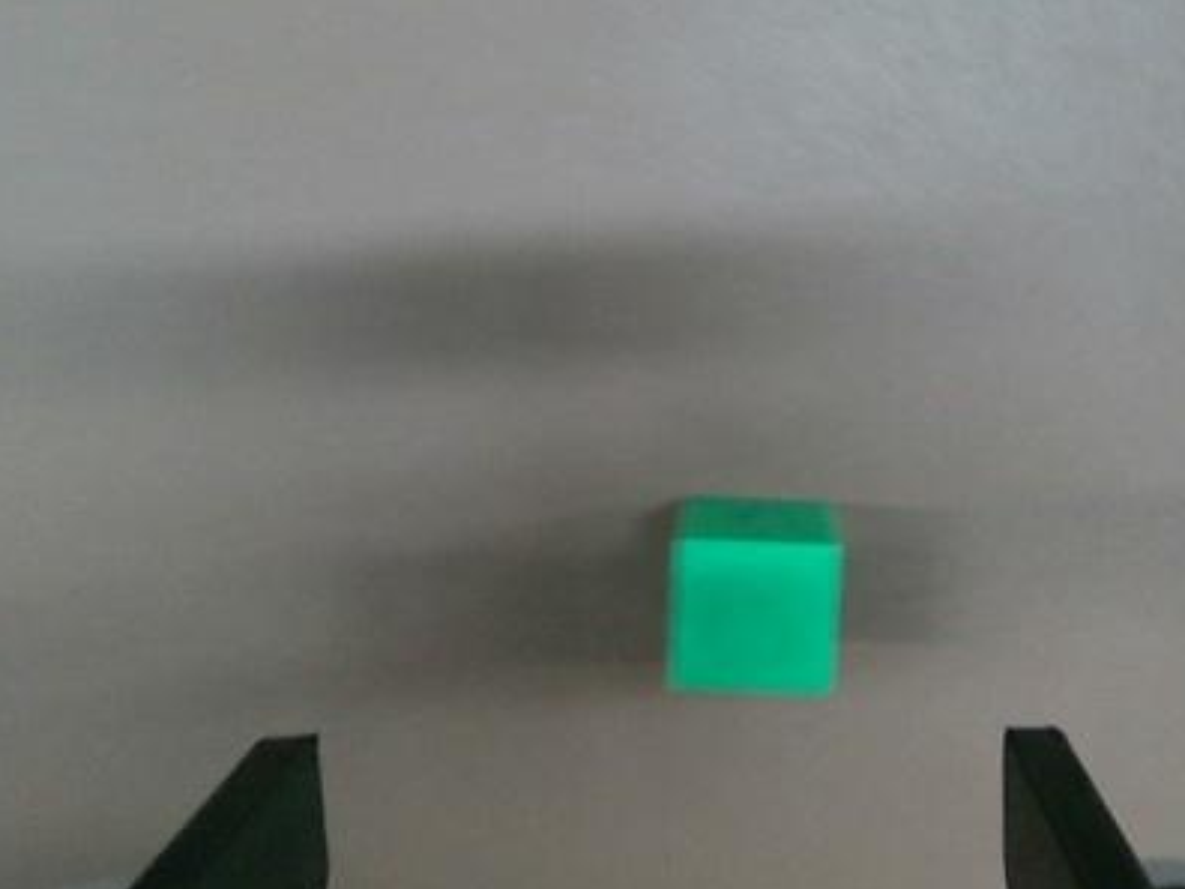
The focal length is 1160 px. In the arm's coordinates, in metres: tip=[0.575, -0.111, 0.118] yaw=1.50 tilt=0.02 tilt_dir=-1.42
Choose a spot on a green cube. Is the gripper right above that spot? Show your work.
Green cube: at (755, 564)
Going straight down, the gripper lands at: (695, 562)
Gap right in the image ≈ 0.012 m
Gap up in the image ≈ 0.000 m
Image right, in the arm's axes = (cos(yaw), sin(yaw)) = (cos(1.50), sin(1.50)) = (0.071, 0.997)
Image up, in the arm's axes = (-sin(yaw), cos(yaw)) = (-0.997, 0.071)
Move = gap right * image right + gap up * image up = 0.012 * (0.071, 0.997) + 0.000 * (-0.997, 0.071) = (0.001, 0.012) m
New position = tip + move = (0.575, -0.111) + (0.001, 0.012) = (0.576, -0.099) m
Length of the move = sqrt(0.001^2 + 0.012^2) = 0.012 m
Lined up (within 0.02 m)? 0.012 < 0.02, so yes
